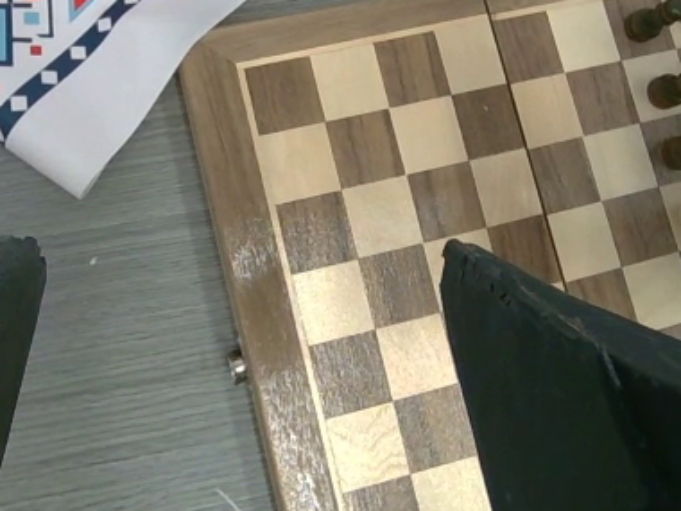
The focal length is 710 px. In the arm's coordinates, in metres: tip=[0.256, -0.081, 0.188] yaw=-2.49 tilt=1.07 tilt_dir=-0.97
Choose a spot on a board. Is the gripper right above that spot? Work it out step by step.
Board: pixel (479, 113)
Where the gripper would land: (207, 277)
Offset right in the picture: about 0.120 m
Offset up in the picture: about 0.071 m
Picture right, in the arm's axes = (cos(yaw), sin(yaw)) = (cos(-2.49), sin(-2.49)) = (-0.795, -0.606)
Picture up, in the arm's axes = (-sin(yaw), cos(yaw)) = (0.606, -0.795)
Move = offset right * picture right + offset up * picture up = 0.120 * (-0.795, -0.606) + 0.071 * (0.606, -0.795) = (-0.052, -0.129) m
New position = tip + move = (0.256, -0.081) + (-0.052, -0.129) = (0.204, -0.210) m
Distance to move = sqrt((-0.052)^2 + (-0.129)^2) = 0.139 m
Lined up (within 0.02 m)? 0.139 >= 0.02, so no
